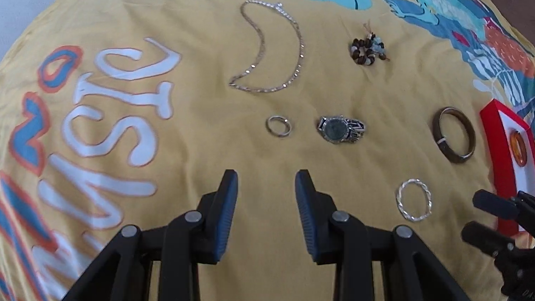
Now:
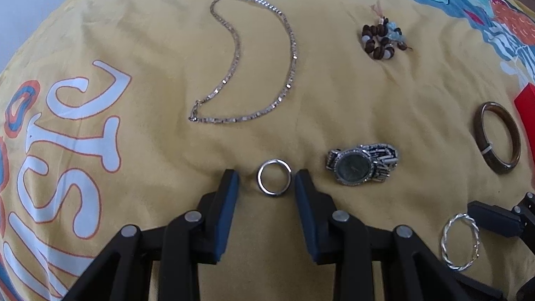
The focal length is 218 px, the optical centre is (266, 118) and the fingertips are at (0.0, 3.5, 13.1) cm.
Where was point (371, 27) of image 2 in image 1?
[360, 41]
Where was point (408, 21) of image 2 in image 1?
[392, 37]
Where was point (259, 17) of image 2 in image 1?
[278, 22]
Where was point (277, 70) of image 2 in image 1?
[289, 63]
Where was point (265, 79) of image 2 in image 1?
[280, 68]
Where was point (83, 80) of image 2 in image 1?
[136, 51]
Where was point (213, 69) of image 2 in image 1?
[245, 56]
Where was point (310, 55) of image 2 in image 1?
[312, 55]
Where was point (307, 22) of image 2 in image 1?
[313, 31]
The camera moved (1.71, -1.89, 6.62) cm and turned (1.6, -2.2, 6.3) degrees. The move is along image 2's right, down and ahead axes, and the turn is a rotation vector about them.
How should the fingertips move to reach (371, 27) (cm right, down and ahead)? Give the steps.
Same point in image 1: (360, 41)
Lens distortion: too large to triangulate
Depth ~ 16.8 cm
Right of the camera ~ 9.5 cm
Down from the camera ~ -8.3 cm
Offset = (right, down, depth) - fingertips = (9.5, -8.3, 16.8) - (0.0, 3.5, 13.1) = (9.5, -11.8, 3.7) cm
Between the fingers? no
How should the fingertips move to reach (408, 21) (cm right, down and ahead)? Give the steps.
Same point in image 1: (392, 37)
Lens distortion: too large to triangulate
Depth ~ 19.5 cm
Right of the camera ~ 16.5 cm
Down from the camera ~ -11.4 cm
Offset = (right, down, depth) - fingertips = (16.5, -11.4, 19.5) - (0.0, 3.5, 13.1) = (16.5, -14.9, 6.4) cm
Between the fingers? no
